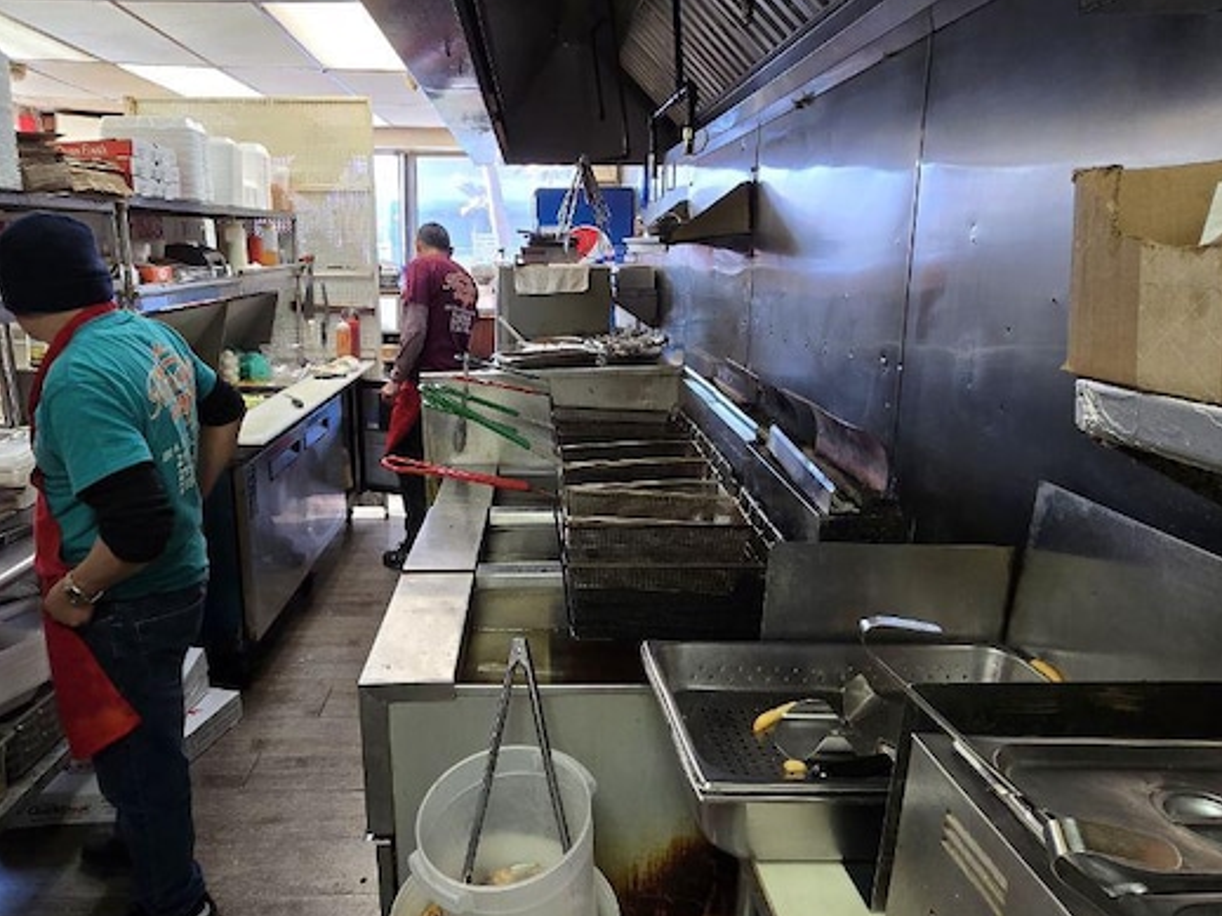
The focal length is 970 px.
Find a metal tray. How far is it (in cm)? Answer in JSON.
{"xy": [752, 764], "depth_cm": 122.0}
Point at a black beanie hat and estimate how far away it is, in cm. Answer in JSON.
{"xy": [50, 264], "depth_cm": 175.4}
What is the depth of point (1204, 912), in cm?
79.7
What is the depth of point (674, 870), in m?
1.539
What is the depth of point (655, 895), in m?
1.548
